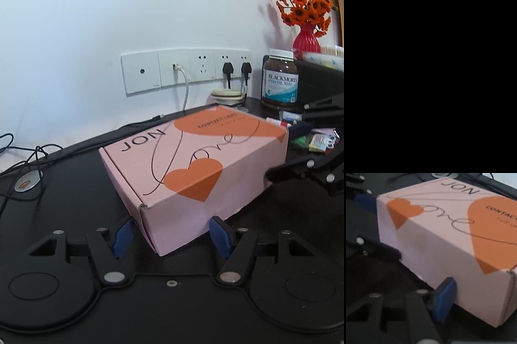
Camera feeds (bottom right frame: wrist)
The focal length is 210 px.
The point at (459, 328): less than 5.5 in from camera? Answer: Nope.
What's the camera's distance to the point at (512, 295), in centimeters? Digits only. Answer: 12.5
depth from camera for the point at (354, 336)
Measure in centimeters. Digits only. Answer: 6.4
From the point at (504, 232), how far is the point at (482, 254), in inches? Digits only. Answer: 1.2
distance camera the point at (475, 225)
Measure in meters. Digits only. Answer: 0.155
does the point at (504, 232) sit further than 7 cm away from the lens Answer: Yep.
